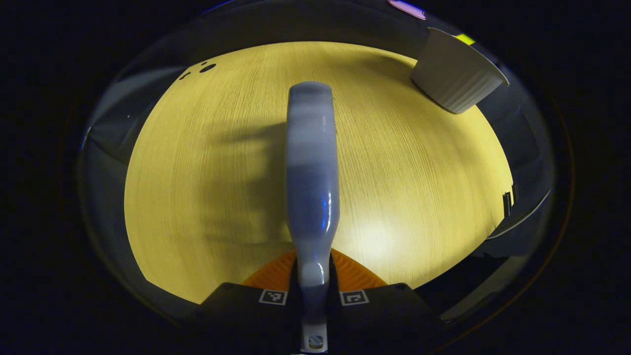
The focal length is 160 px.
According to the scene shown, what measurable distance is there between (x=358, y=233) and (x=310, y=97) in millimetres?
140

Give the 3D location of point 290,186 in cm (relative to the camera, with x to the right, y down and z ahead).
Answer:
(-1.4, 0.4, 8.8)

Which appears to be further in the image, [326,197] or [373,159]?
[373,159]

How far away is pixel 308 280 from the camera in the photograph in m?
0.076

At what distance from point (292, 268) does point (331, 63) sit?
30.9 centimetres

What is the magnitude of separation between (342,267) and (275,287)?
0.047 meters

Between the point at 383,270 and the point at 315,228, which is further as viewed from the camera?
the point at 383,270

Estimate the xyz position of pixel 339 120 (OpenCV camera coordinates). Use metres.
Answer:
(0.028, -0.077, 0.165)

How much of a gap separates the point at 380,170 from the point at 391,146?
0.129 feet

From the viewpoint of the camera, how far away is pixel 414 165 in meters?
0.162

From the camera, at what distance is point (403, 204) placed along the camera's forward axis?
0.152 metres

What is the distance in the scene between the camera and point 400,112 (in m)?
0.177

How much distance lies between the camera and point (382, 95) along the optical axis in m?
0.181

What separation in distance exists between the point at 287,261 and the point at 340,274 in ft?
0.134

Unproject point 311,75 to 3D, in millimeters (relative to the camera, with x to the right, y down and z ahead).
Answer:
(-4, -173, 180)

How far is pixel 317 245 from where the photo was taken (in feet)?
0.282

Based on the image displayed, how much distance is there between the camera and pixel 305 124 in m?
0.090

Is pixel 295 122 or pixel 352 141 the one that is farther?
pixel 352 141

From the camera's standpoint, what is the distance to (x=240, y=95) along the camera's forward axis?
16.5cm

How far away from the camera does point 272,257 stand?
13.4 cm

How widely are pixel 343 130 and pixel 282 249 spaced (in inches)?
6.02
